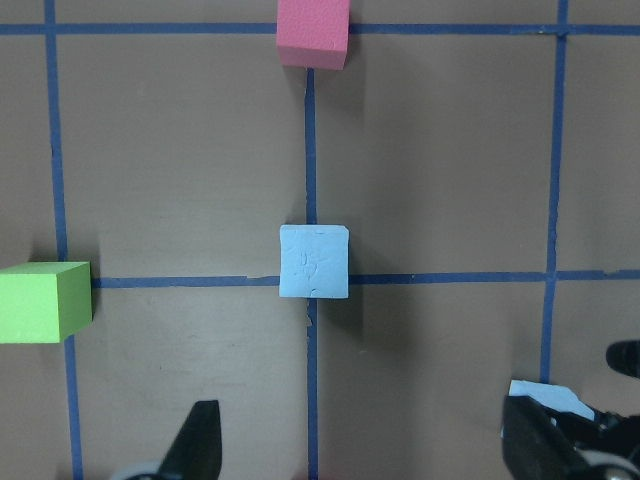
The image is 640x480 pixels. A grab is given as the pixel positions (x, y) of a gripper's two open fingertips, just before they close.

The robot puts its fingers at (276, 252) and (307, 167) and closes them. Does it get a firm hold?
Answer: No

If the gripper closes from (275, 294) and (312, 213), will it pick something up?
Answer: Yes

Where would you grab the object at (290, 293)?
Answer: [[271, 256], [355, 259]]

